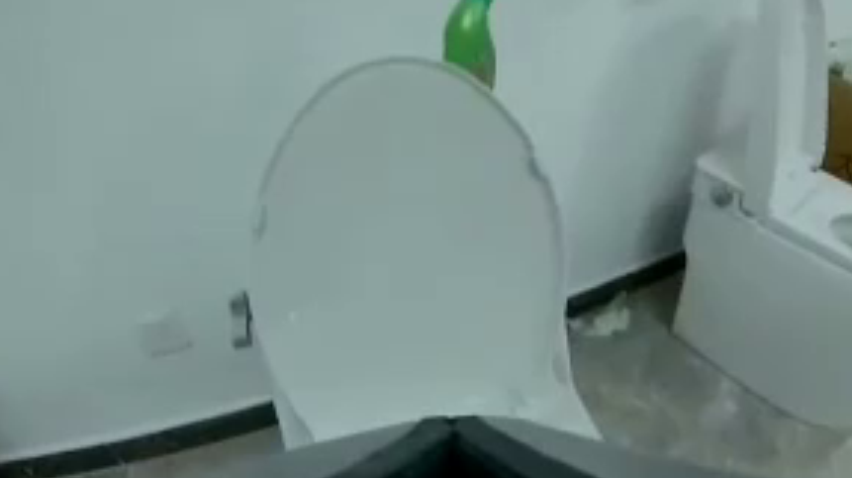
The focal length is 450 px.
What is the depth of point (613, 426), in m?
0.93
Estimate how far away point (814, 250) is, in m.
0.74
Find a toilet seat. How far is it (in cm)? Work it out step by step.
Location: (408, 230)
Opposite edges: (251, 281), (562, 234)
Apparent size = √((562 - 251)² + (281 - 234)²) = 315 px
Real size ≈ 34.3 cm
Depth = focal length × real size / apparent size = 450 × 34.3 / 315 = 49.0 cm
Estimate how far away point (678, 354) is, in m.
1.08
